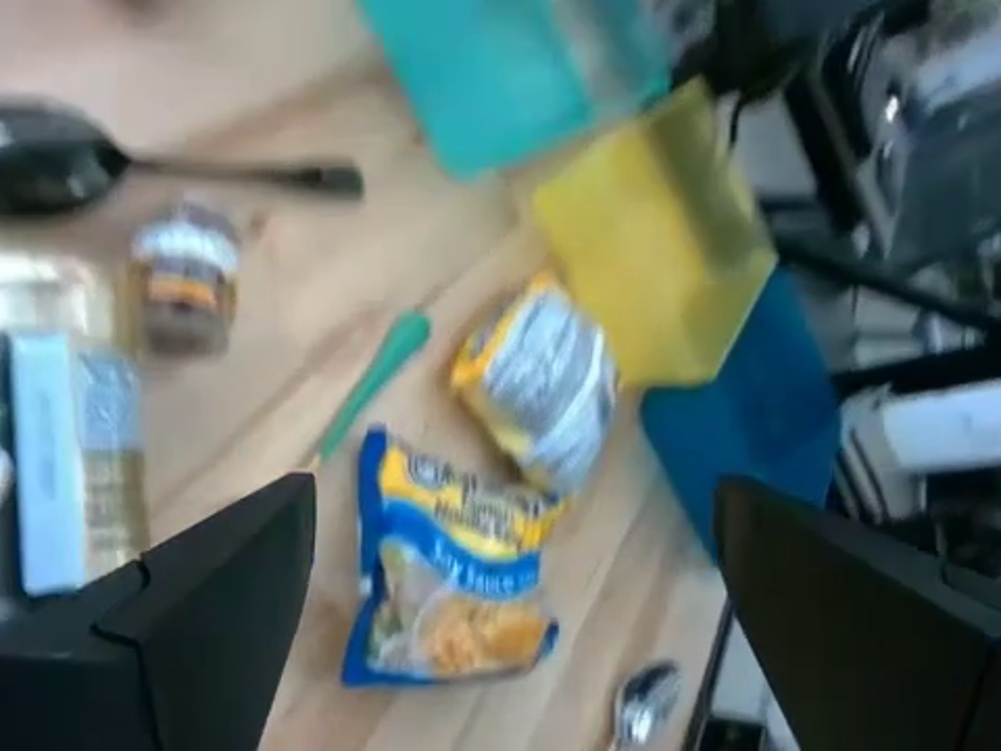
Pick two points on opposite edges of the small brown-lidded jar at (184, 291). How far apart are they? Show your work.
True size ≈ 5.9 cm
Endpoints: (184, 203), (184, 357)
Size in the image = 357 - 203 = 154 px
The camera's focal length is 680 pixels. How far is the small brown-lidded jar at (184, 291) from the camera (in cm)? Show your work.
Depth = focal length * true size / size in the image = 680 * 5.9 / 154 = 26.1 cm
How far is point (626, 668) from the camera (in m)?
0.450
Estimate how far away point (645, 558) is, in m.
0.496
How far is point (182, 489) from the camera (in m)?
0.268
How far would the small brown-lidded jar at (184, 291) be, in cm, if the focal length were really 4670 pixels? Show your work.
Depth = focal length * true size / size in the image = 4670 * 5.9 / 154 = 178.9 cm
